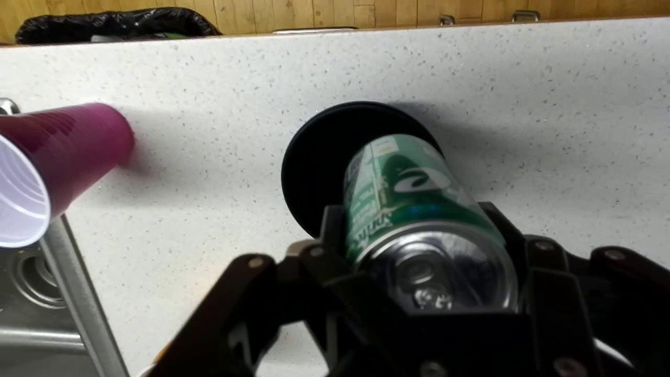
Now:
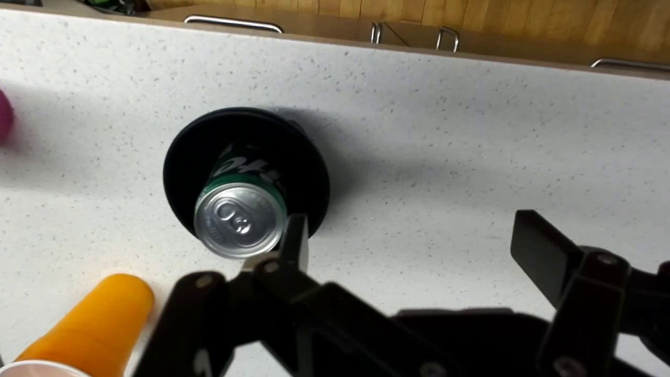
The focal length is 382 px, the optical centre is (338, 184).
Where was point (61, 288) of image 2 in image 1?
[177, 299]
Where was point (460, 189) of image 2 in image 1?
[575, 165]
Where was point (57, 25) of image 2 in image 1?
[168, 50]
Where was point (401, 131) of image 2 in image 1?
[503, 109]
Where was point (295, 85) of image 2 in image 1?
[389, 75]
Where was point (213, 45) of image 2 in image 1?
[308, 47]
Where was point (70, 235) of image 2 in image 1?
[183, 247]
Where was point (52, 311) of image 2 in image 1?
[169, 322]
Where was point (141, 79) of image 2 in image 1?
[243, 89]
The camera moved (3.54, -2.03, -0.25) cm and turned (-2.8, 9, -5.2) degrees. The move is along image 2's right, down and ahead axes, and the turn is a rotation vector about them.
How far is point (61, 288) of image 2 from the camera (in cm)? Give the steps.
Match in image 1: (177, 299)
Lens distortion: small
Corrected for the turn = (177, 299) rotated by (2.8, -9, 5.2) degrees = (93, 269)
Shift in x = 93 − 61 = 32 px
Pixels from centre = 93 − 338 = -245 px
Depth = (focal length × move right − pixels from centre × move ahead) ÷ shift = (382 × 3.54 − (-245) × (-0.25)) ÷ 32 = (1352.28 − 61.25) ÷ 32 = 1291.03 ÷ 32 = 40.3 cm
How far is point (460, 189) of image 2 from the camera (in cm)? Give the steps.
Match in image 1: (575, 165)
Lens distortion: small
Corrected for the turn = (575, 165) rotated by (2.8, -9, 5.2) degrees = (501, 166)
Shift in x = 501 − 460 = 41 px
Pixels from centre = 501 − 338 = 163 px
Depth = (focal length × move right − pixels from centre × move ahead) ÷ shift = (382 × 3.54 − 163 × (-0.25)) ÷ 41 = (1352.28 − (-40.75)) ÷ 41 = 1393.03 ÷ 41 = 34.0 cm
